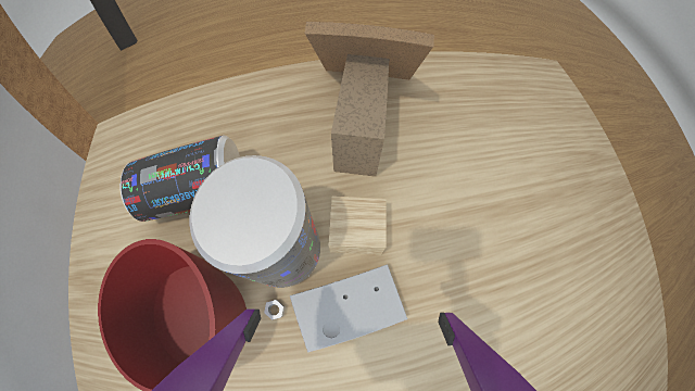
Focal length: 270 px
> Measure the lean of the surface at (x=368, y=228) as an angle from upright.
90°
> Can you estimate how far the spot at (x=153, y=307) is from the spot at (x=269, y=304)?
0.129m
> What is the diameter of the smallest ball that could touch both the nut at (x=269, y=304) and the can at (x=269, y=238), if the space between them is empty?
0.011m
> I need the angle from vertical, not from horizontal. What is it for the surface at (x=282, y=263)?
1°
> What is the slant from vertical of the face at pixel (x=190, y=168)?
71°
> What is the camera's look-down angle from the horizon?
67°
